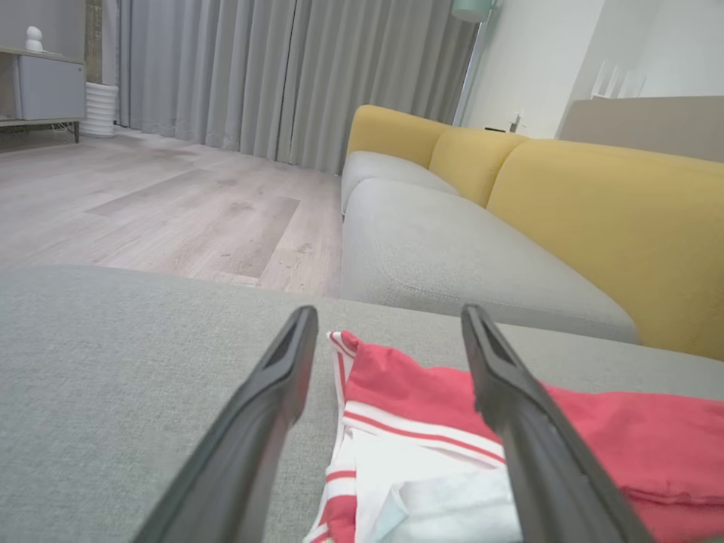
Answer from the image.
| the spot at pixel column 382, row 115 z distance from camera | 272 cm |
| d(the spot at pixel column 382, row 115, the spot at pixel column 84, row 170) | 185 cm |
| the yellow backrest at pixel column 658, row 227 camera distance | 75 cm |
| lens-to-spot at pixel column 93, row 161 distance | 213 cm |
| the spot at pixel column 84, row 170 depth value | 194 cm |
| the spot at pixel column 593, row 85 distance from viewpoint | 165 cm |
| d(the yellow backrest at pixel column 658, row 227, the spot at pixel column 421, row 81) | 309 cm |
